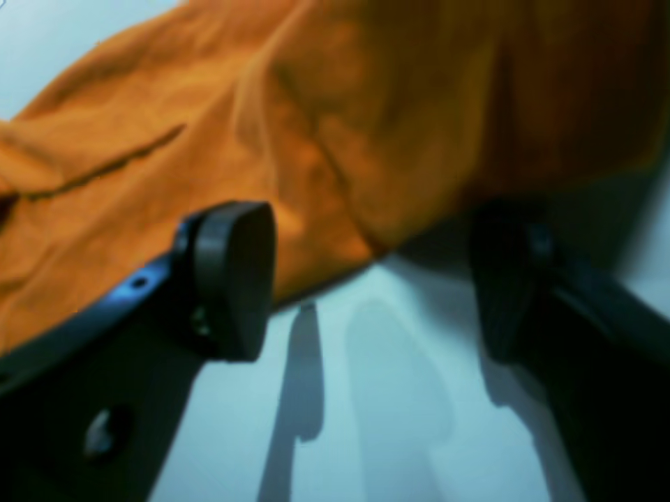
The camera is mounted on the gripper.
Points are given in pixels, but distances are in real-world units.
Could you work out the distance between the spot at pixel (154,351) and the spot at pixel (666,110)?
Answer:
Around 14.2 cm
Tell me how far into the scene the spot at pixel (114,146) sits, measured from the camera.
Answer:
Around 22.5 cm
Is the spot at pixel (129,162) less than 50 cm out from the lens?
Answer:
Yes
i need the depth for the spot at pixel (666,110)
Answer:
Around 9.9 cm
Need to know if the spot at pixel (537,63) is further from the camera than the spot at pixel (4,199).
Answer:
No
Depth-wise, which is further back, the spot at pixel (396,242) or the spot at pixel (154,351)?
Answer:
The spot at pixel (396,242)
